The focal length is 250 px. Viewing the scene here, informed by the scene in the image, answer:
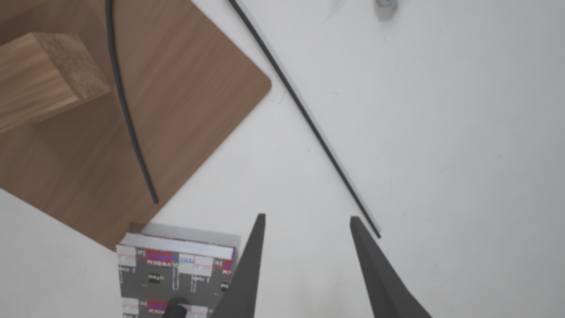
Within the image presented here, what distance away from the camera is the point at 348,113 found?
22.8 centimetres

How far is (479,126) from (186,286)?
1.155 feet

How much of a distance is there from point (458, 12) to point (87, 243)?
433 mm

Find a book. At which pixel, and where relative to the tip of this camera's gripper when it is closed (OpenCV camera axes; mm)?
[171,275], offset (-137, 102, 159)

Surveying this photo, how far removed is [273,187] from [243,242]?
82 mm

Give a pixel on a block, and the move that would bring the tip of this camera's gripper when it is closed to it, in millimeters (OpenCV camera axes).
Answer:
(45, 78), offset (-176, -85, 51)

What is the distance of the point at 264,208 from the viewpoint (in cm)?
27.0

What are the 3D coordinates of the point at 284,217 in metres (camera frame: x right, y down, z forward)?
(0.002, 0.065, 0.275)

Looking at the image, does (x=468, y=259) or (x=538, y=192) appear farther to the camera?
(x=468, y=259)

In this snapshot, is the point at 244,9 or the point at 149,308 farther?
the point at 149,308

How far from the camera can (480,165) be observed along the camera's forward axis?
0.25 meters

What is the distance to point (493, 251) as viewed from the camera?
0.30 metres

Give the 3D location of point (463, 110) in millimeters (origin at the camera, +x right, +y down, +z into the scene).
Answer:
(168, -44, 228)

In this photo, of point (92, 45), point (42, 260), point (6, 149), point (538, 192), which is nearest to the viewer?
point (92, 45)

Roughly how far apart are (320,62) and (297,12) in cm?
4.2

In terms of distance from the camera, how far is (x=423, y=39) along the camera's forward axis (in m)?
0.20

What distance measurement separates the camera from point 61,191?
255 millimetres

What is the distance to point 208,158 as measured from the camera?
0.802 ft

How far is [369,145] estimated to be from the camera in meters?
0.24
